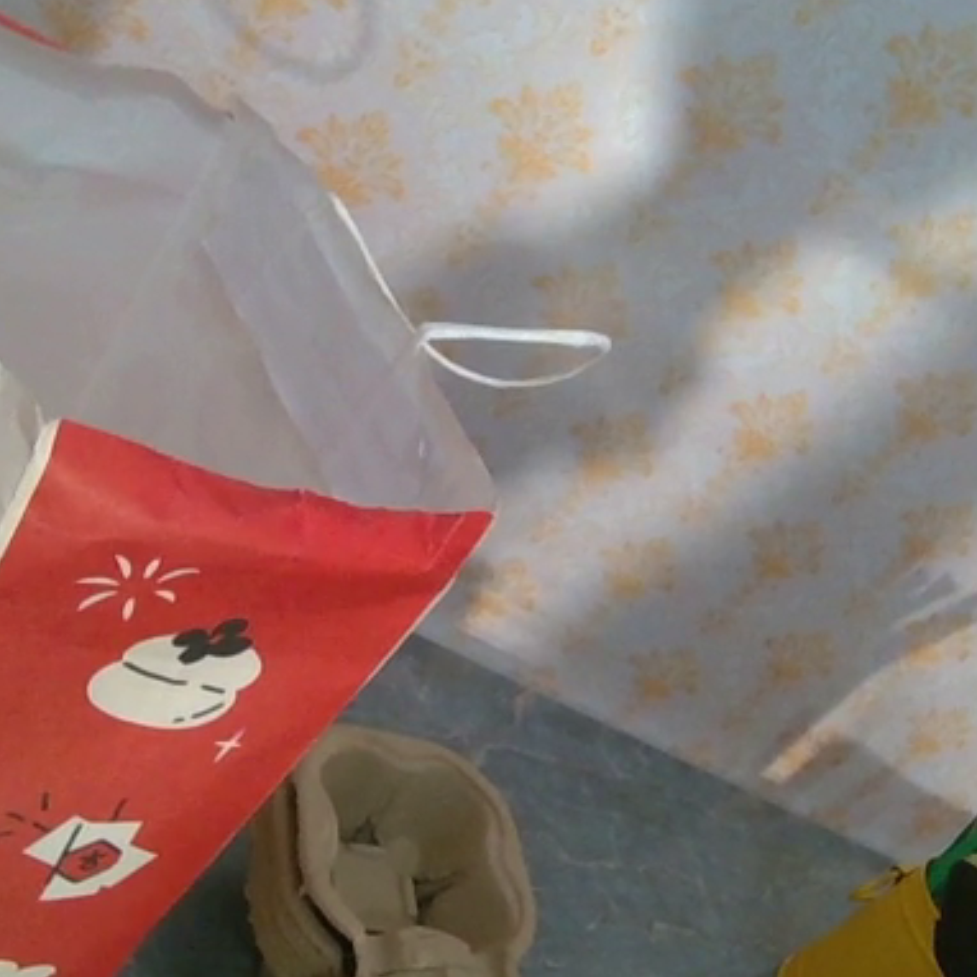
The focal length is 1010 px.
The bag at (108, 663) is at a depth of 21.8 cm.
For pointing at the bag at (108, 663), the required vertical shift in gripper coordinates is down.
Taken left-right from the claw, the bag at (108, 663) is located 7.2 cm left.
